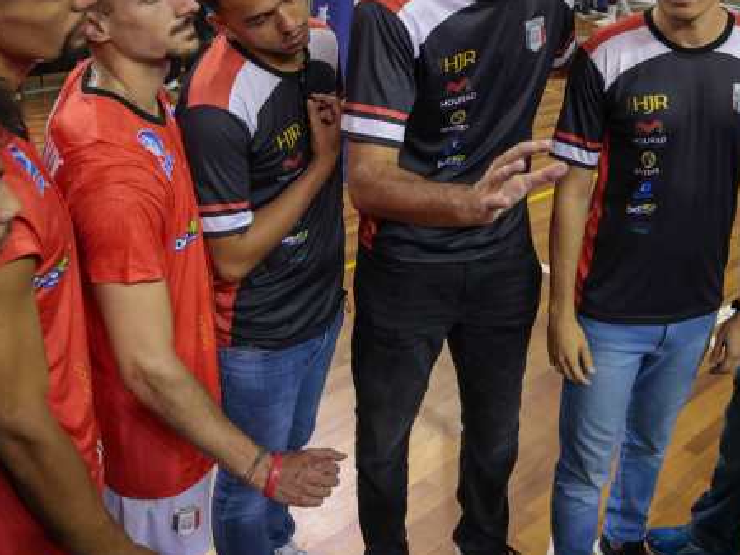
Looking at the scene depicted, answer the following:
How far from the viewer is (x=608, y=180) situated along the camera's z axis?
6.91 ft

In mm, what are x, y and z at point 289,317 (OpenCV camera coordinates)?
(-190, 88, 2173)

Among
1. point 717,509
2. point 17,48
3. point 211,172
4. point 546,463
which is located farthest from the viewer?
point 546,463

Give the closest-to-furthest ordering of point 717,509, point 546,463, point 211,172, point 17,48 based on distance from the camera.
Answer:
point 17,48, point 211,172, point 717,509, point 546,463

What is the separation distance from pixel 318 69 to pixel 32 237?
93 cm

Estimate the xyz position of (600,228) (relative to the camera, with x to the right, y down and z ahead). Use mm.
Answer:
(631, -139, 2153)

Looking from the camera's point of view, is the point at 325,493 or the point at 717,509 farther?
the point at 717,509

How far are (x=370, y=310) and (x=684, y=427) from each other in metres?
1.91

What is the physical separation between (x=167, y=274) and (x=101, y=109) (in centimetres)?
35

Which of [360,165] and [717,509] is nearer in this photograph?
[360,165]

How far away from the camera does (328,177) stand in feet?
6.95

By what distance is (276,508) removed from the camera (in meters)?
2.73

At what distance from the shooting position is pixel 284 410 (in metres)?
2.31

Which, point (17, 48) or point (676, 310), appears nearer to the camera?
point (17, 48)

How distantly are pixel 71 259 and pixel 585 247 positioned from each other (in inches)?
51.5

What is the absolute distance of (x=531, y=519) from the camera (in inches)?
117

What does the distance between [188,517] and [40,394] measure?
73 centimetres

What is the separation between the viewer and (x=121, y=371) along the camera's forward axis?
5.58 ft

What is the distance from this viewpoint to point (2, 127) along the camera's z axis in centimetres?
136

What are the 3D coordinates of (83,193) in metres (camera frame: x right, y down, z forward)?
(-0.52, -0.17, 1.62)

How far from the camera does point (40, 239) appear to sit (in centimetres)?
141

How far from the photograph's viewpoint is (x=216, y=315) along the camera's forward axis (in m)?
2.18

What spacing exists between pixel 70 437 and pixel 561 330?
3.80 feet
